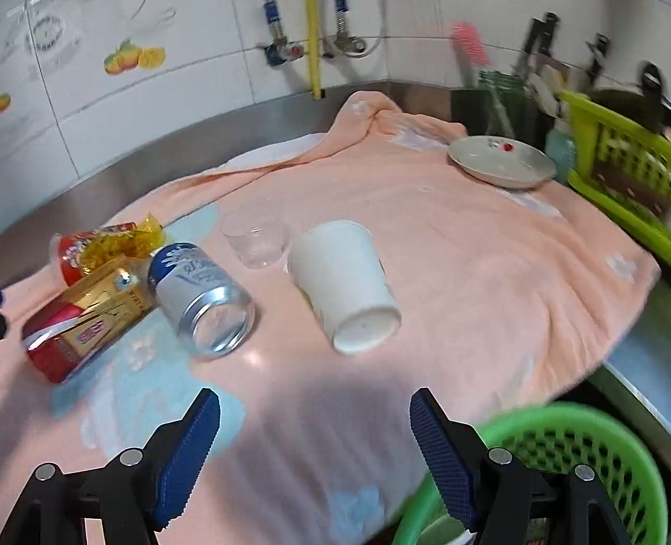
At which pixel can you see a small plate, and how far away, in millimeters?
[502, 163], 466 millimeters

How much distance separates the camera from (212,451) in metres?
0.179

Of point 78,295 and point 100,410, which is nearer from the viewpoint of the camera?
point 100,410

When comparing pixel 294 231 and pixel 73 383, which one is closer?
pixel 73 383

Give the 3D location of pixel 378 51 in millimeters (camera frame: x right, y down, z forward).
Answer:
(102, -487, 582)

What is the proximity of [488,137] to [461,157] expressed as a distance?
0.110 meters

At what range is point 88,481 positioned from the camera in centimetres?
5.3

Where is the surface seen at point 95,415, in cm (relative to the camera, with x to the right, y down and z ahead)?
(-20.4, 11.7, 19.7)

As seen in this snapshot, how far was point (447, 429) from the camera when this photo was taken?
0.085m

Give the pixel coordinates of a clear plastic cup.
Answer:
[255,243]

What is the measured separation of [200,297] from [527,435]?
11.34 inches

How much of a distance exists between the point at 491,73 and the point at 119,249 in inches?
26.00

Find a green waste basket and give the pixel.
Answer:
(575, 456)

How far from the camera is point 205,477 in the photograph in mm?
164

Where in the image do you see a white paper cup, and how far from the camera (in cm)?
[344,284], 21.4 cm

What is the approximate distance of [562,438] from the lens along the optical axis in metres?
0.211

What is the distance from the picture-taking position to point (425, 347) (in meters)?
0.231

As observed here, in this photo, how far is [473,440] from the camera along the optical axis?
0.258 feet

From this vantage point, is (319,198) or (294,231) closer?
(294,231)

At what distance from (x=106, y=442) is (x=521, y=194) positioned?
566 mm

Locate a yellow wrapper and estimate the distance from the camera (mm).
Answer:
(105, 251), 287 mm

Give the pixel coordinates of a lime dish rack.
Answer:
[653, 174]

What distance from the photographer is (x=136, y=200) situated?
16.77 inches
